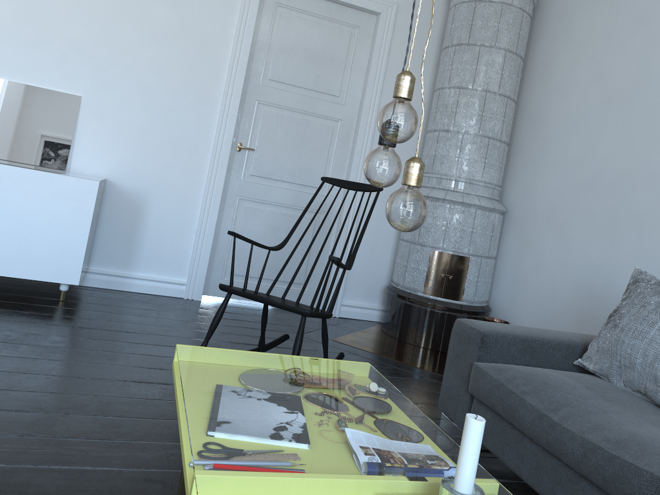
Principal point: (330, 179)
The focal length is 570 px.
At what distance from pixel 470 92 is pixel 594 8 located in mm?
937

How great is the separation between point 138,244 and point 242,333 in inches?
41.9

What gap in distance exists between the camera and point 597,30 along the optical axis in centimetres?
363

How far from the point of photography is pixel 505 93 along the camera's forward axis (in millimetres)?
4007

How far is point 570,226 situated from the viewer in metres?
3.53

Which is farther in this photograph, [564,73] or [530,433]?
[564,73]

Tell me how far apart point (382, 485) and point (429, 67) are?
304 inches

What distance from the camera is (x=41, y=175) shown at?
3199 millimetres

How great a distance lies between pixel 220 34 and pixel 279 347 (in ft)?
7.19

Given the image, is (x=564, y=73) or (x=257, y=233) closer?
(x=564, y=73)

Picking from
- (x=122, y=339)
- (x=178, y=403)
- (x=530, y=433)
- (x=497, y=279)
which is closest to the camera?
(x=178, y=403)

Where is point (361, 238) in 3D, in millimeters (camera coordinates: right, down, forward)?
(161, 304, 2927)

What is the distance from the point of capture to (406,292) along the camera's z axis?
399 centimetres

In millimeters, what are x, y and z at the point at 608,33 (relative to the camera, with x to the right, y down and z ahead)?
(1731, -913, 3533)

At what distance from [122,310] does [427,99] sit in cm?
272

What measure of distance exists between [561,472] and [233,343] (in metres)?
1.86

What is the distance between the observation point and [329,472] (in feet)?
30.7

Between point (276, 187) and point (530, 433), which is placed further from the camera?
point (276, 187)

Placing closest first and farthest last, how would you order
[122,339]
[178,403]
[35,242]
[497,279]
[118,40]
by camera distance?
[178,403] < [122,339] < [35,242] < [118,40] < [497,279]

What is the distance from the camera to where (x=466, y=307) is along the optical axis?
12.7 ft

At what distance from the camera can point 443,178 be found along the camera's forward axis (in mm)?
3987

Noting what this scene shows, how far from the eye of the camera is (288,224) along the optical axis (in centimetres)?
427

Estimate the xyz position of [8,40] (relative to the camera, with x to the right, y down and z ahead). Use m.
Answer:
(-2.05, -0.89, 3.62)
